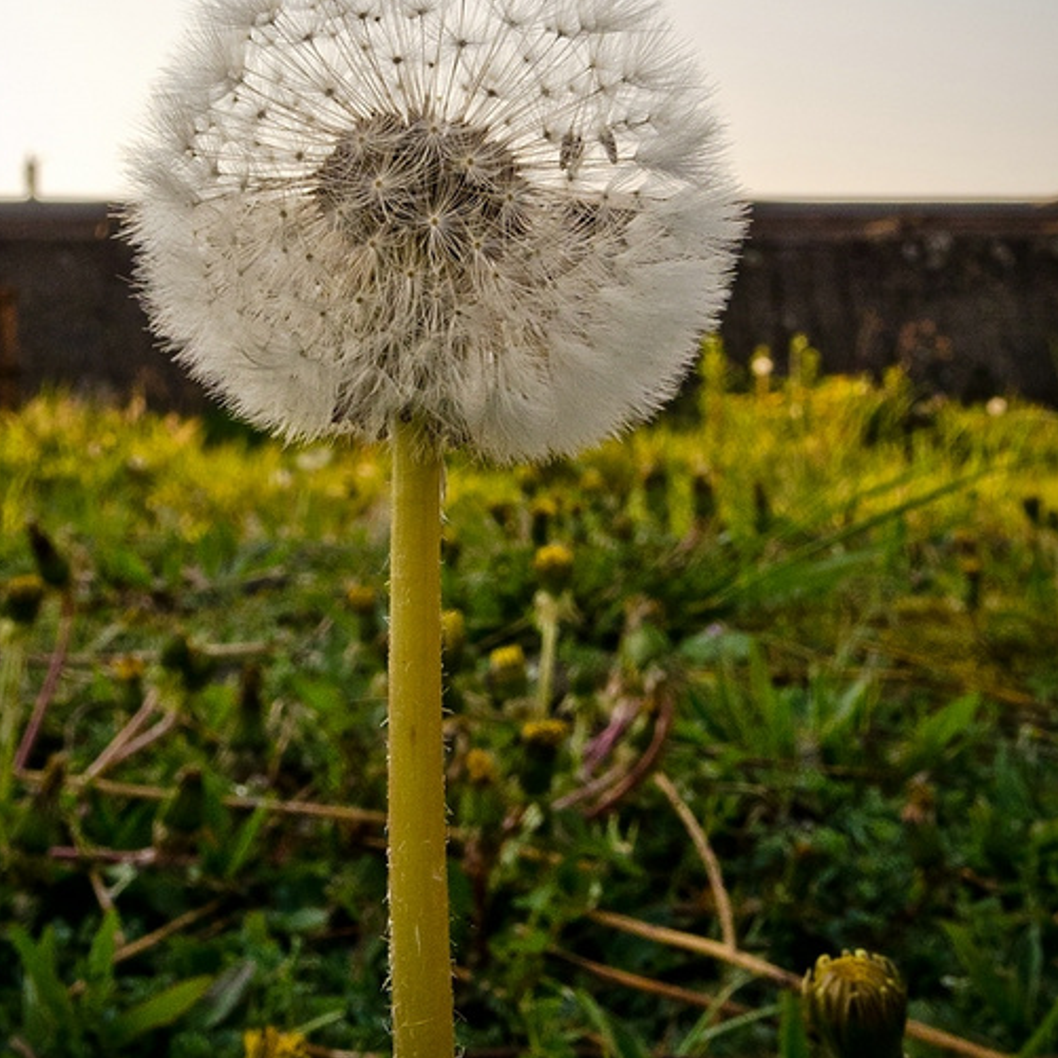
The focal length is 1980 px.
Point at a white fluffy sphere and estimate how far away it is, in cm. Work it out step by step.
Position in the image: (436, 186)
Endpoints: (140, 142), (738, 233)
Size in pixels = √((738 − 140)² + (233 − 142)²) = 605 px
Real size ≈ 4.5 cm
Depth = focal length × real size / size in pixels = 1980 × 4.5 / 605 = 14.7 cm
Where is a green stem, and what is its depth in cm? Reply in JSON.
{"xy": [414, 830], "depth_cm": 13.6}
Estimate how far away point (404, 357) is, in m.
0.139
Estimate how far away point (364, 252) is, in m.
0.143
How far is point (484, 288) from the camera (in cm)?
14.1
